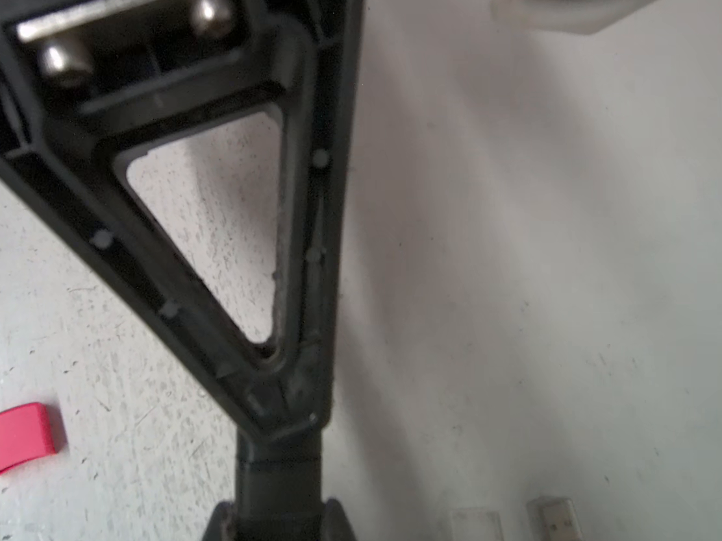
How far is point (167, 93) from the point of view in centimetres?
6.1

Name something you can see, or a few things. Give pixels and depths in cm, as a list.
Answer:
- black usb drive (278, 475): 8.3 cm

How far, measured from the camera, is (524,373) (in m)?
0.20

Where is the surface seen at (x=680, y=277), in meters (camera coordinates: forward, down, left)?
(0.247, 0.003, -0.150)

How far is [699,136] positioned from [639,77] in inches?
1.78

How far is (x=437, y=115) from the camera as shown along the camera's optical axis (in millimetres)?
233

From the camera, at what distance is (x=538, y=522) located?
17.6 cm

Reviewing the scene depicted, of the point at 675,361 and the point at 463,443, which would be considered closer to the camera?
the point at 463,443

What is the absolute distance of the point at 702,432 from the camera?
8.62 inches

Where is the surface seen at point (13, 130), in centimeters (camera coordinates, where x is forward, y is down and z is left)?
(5.0, -1.7, 4.6)

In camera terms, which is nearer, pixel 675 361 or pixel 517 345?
pixel 517 345

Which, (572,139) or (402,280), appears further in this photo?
(572,139)

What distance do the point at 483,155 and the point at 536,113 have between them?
46 millimetres

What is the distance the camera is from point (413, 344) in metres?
0.19

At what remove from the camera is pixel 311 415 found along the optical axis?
0.08 metres

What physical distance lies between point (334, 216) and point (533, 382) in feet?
0.51

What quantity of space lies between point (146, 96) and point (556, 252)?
207 millimetres

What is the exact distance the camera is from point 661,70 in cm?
30.3
